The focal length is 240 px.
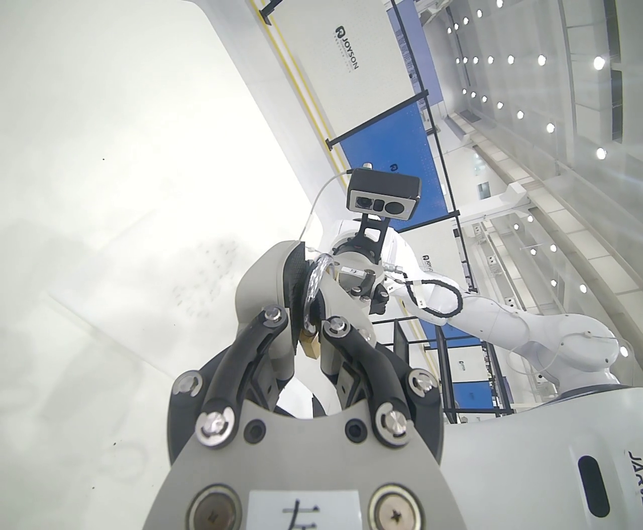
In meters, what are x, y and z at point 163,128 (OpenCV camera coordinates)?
(-0.212, -0.193, 0.327)

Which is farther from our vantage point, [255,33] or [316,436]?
[255,33]

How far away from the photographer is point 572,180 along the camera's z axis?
12.748 ft

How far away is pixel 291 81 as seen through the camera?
2469 millimetres

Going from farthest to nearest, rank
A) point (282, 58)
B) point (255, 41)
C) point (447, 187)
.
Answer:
point (447, 187)
point (282, 58)
point (255, 41)

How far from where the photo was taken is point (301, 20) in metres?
2.247

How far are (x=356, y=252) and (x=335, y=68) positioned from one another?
9.893 feet

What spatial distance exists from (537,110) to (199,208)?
639.0 cm

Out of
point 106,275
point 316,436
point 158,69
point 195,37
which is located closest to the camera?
point 316,436

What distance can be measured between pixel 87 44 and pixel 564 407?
83.0cm

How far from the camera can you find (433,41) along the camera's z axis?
495.3 centimetres

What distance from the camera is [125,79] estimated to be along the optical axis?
0.291 m

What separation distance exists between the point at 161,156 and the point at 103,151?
0.072 metres

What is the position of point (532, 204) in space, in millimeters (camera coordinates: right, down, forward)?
(4270, -1186, 4454)

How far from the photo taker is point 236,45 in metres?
1.758

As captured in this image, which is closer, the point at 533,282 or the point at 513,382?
the point at 513,382

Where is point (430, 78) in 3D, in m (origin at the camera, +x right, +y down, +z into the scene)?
(1.988, -3.172, 3.896)

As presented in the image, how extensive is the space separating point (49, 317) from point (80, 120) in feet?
0.686

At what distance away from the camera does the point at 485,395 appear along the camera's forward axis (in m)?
4.118

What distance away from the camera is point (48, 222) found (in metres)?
0.203

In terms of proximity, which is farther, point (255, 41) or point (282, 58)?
point (282, 58)

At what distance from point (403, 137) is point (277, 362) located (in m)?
3.213

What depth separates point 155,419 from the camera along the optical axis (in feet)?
0.809
